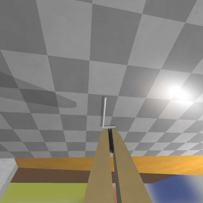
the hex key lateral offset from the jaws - left by 0.7 centimetres
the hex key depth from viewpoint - 14.2 centimetres
